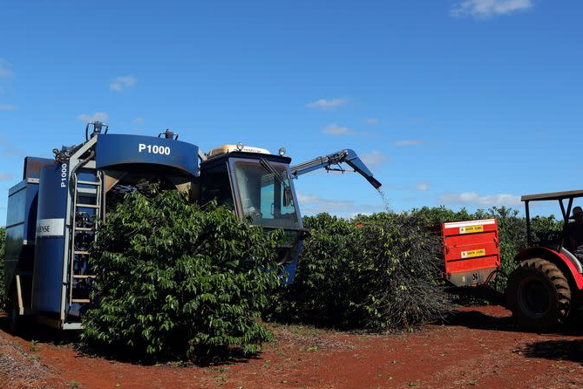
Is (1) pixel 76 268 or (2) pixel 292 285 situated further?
(2) pixel 292 285

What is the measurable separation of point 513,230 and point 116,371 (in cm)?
1235

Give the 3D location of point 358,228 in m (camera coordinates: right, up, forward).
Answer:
(1.42, -0.71, 12.72)

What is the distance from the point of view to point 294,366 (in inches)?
341

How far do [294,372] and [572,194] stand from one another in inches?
245

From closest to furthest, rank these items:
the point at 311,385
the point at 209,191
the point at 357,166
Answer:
the point at 311,385, the point at 209,191, the point at 357,166

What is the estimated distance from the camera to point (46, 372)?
7.60 meters

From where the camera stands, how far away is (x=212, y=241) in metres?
9.20

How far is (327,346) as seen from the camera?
32.6ft

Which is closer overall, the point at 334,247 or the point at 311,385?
the point at 311,385

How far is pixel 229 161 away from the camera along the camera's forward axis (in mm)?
10588

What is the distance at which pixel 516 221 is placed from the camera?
56.2 feet

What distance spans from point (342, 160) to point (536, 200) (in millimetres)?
5340

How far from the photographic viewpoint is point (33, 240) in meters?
11.7

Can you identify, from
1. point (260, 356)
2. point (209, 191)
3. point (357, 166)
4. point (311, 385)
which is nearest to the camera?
point (311, 385)

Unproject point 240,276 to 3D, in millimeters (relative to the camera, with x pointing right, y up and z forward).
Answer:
(-760, -1220, 8934)

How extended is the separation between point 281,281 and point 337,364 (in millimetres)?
2577

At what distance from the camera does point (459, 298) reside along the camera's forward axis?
15414mm

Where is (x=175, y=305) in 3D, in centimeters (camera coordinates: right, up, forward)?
(-162, -156, 848)

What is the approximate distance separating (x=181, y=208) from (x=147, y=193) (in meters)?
1.55

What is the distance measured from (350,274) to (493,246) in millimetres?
3551

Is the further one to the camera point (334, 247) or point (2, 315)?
point (2, 315)

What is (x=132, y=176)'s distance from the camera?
10841 millimetres
